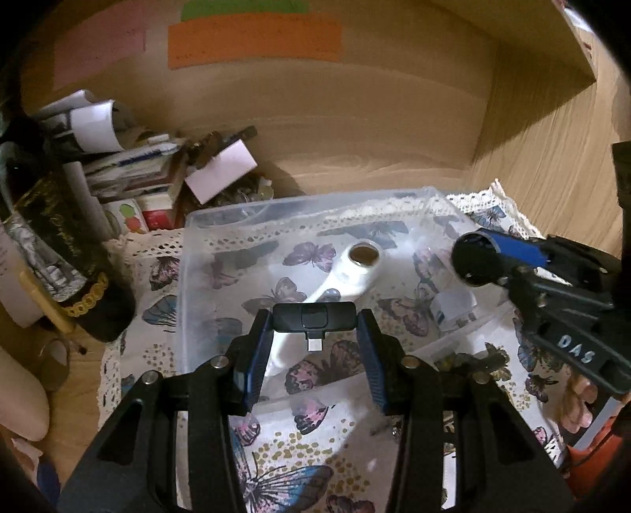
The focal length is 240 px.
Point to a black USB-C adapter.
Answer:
(314, 317)

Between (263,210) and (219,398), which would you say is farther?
(263,210)

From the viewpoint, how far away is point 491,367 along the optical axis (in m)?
0.156

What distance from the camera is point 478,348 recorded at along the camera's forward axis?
183 mm

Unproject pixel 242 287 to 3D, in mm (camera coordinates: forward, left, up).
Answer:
(220, 69, -30)

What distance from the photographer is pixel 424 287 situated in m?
0.235

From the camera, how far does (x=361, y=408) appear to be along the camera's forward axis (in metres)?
0.149

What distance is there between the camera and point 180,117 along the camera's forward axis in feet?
0.729

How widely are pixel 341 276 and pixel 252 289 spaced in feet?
0.274

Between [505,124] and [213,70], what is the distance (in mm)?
469

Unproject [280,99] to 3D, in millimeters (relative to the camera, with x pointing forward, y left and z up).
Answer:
(251, 43, 189)

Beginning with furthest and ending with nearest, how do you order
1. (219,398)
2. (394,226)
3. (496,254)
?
(394,226)
(496,254)
(219,398)

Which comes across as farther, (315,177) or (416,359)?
(315,177)

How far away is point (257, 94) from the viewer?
237 millimetres

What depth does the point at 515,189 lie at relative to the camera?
31.2 centimetres

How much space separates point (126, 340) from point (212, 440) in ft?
0.609

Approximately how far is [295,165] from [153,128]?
20.0cm

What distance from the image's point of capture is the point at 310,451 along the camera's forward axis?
12.3 centimetres
